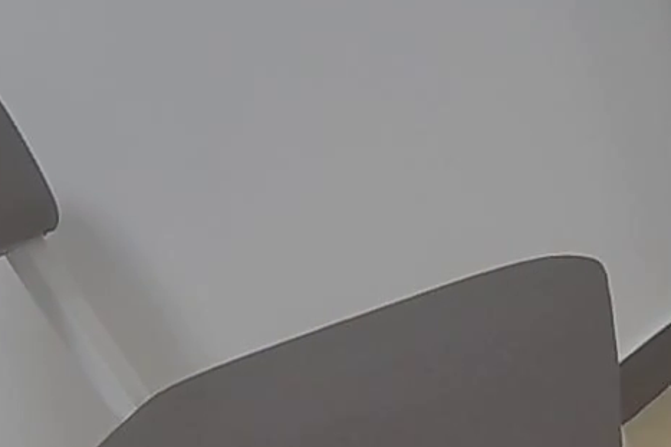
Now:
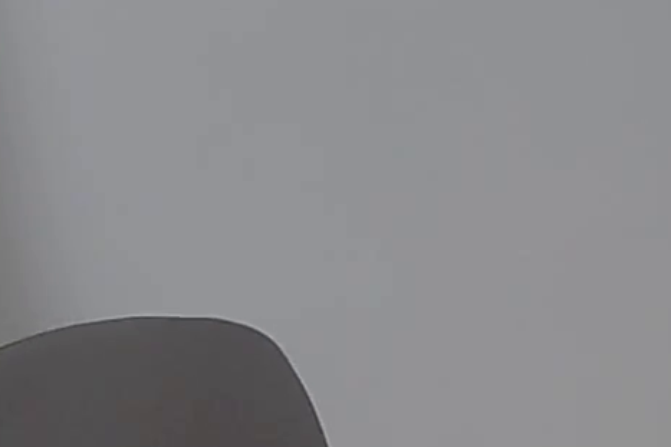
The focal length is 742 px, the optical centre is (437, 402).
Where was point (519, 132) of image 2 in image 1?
out of view
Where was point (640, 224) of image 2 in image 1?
out of view
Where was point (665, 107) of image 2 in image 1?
out of view
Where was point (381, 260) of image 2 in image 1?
out of view
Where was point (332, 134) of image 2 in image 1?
out of view
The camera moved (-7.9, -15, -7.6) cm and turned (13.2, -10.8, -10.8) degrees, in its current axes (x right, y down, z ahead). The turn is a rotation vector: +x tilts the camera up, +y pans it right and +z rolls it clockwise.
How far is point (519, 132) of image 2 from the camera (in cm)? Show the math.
Same point in image 1: out of view, so can't triangulate
Depth by eye ≈ 87.7 cm
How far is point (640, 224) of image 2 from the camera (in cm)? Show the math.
Same point in image 1: out of view, so can't triangulate
Depth by eye ≈ 94.0 cm
